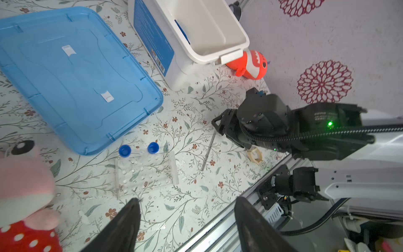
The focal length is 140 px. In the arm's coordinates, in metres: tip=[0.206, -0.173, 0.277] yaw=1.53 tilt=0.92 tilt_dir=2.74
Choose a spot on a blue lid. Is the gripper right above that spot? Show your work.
Blue lid: at (71, 72)
Going straight down, the gripper lands at: (137, 191)
Error right in the image ≈ -0.180 m
Error up in the image ≈ 0.247 m
Image right, in the arm's axes = (cos(yaw), sin(yaw)) = (cos(1.53), sin(1.53)) = (0.041, 0.999)
Image up, in the arm's axes = (-sin(yaw), cos(yaw)) = (-0.999, 0.041)
Move = error right × image right + error up × image up = -0.180 × (0.041, 0.999) + 0.247 × (-0.999, 0.041) = (-0.254, -0.170) m
New position = tip + move = (0.206, -0.173) + (-0.254, -0.170) = (-0.048, -0.343) m
Length of the move = √((-0.254)² + (-0.170)²) = 0.306 m
Lined up (within 0.02 m)? 0.306 ≥ 0.02, so no
